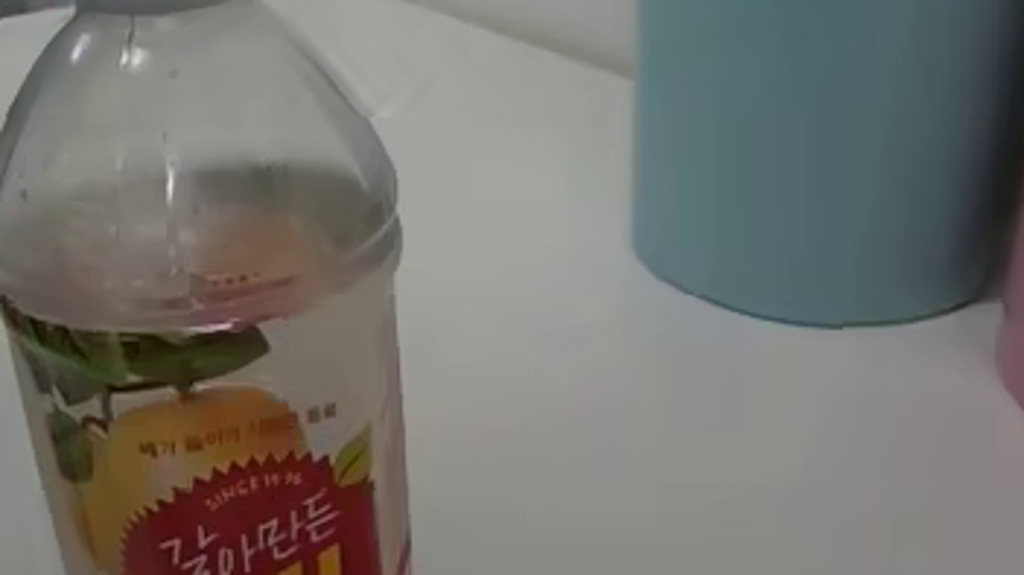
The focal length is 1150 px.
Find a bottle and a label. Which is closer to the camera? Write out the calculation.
Bottle: at (191, 267), depth: about 16.5 cm
Label: at (234, 558), depth: about 19.0 cm
Compare the depths: 16.5 < 19.0
Closer to the camera: bottle
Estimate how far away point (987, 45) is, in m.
0.37
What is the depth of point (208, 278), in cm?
16.5
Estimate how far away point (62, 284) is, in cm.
16.9
